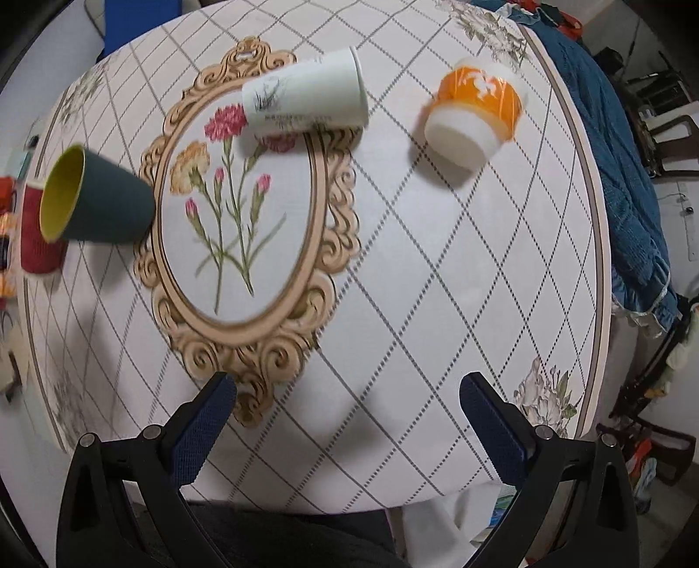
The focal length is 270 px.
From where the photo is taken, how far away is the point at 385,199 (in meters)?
0.210

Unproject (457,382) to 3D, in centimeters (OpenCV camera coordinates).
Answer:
(10.2, 7.9, 22.5)

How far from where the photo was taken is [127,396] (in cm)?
20.8

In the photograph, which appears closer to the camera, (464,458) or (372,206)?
(372,206)

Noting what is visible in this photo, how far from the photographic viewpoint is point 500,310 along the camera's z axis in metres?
0.223

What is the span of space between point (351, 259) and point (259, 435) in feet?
0.592

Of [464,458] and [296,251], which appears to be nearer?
[296,251]

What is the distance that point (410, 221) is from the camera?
0.698ft

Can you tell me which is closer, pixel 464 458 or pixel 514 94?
pixel 514 94

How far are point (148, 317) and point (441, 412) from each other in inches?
11.49

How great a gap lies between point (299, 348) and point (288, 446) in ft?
0.329

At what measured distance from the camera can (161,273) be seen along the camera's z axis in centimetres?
20.4

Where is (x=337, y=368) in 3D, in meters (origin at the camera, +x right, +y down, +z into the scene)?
(-0.008, 0.060, 0.218)

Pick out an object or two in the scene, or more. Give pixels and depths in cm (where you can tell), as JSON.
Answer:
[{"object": "orange-and-white cup", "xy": [476, 112], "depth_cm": 14.5}, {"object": "blue cloth", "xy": [621, 144]}, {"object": "white printed cup", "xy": [306, 98], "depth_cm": 14.9}]

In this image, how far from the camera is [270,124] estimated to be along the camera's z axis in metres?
0.167

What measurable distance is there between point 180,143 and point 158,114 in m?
0.067

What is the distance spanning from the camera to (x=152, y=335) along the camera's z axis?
0.207 metres

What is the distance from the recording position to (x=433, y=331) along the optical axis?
0.220 m
